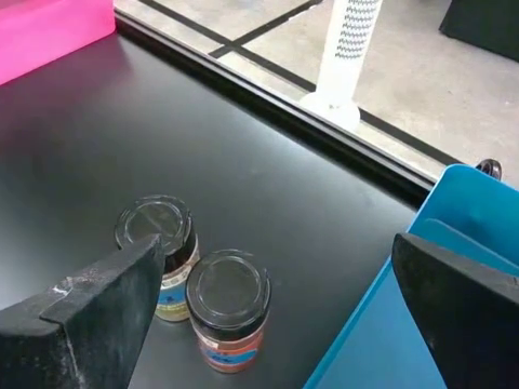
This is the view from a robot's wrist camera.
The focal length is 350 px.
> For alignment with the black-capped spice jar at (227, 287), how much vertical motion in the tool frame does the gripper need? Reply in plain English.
In the eye-in-hand camera, the up/down gap between the gripper's aim and the black-capped spice jar at (227, 287) is 52 millimetres down.
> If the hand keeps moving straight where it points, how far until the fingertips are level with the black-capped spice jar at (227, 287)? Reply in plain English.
Moving straight along its axis, the tool tip reaches the level of the black-capped spice jar at (227, 287) after 54 millimetres.
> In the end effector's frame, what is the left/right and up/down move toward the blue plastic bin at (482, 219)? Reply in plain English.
Aligning the claw with the blue plastic bin at (482, 219) in the tool frame takes 190 millimetres to the right and 73 millimetres down.
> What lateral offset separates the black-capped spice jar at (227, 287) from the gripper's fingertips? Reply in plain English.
The lateral offset of the black-capped spice jar at (227, 287) from the gripper fingertips is 24 millimetres to the left.
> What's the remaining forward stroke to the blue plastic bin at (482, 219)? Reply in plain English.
The gripper's remaining advance to be level with the blue plastic bin is 182 millimetres.
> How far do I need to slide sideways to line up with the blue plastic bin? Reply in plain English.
Compared with the fingertips, the blue plastic bin sits off to the side by 190 millimetres to the right.
